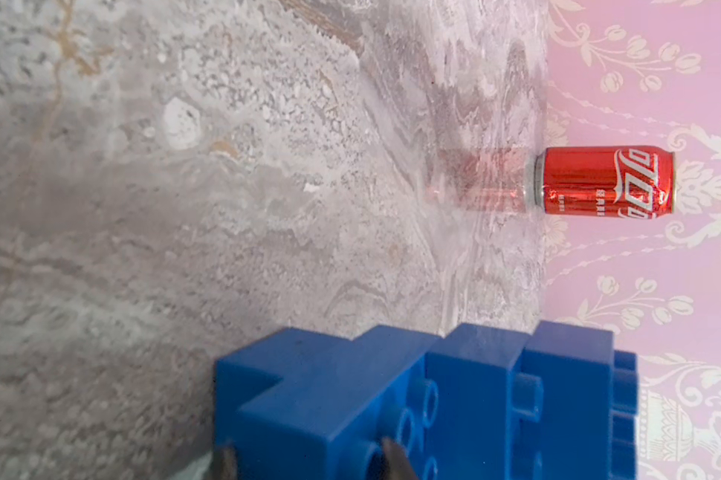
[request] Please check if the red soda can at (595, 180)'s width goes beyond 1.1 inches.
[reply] yes
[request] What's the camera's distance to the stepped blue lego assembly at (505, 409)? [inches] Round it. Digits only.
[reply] 4
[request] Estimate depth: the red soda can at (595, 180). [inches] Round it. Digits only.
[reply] 19
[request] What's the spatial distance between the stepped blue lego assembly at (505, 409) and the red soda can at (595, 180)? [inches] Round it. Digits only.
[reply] 17
